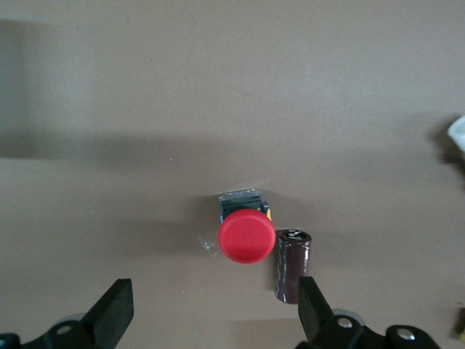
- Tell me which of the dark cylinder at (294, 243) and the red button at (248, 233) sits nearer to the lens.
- That would be the red button.
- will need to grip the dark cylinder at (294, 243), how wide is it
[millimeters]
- Just about 28 millimeters.
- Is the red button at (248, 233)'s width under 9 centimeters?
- Yep.
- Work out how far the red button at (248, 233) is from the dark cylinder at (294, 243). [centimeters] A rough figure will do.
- Estimated: 8 centimeters.
